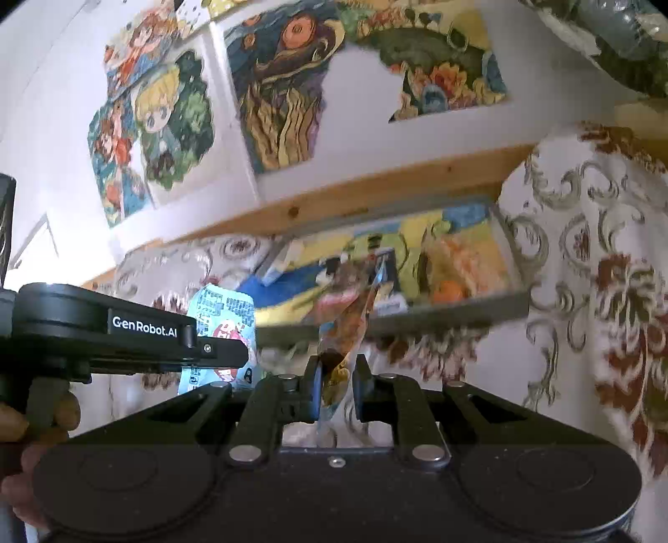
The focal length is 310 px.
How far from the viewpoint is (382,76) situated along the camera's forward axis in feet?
1.576

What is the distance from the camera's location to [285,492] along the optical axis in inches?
1.77

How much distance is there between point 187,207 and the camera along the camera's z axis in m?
0.675

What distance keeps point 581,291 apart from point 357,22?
23.11 inches

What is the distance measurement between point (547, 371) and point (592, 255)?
10.9cm

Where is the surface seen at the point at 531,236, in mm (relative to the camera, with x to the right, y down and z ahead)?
(229, -60, 315)

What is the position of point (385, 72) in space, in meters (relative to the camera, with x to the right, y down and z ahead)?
(0.090, -0.399, 0.476)

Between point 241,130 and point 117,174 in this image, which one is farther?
point 117,174

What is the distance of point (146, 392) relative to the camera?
12.93 inches

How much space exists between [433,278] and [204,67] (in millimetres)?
668

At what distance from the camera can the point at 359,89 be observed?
50.0 cm

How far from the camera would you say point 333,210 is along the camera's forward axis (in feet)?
1.765

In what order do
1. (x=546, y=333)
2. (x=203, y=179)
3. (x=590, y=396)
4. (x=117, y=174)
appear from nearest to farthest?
(x=590, y=396), (x=546, y=333), (x=203, y=179), (x=117, y=174)

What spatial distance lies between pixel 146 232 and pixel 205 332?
0.722m

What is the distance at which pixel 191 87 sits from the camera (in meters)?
0.555

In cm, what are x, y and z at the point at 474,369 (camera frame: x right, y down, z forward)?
(11.8, 7.0, 24.4)

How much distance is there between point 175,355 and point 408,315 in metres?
0.212

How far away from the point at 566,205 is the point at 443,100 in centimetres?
32.3

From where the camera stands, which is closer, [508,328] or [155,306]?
[508,328]

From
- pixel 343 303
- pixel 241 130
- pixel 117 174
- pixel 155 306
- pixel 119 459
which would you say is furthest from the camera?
pixel 117 174

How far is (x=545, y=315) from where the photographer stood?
24.2cm

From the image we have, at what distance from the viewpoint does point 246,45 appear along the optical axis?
496 mm

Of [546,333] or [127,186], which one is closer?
[546,333]
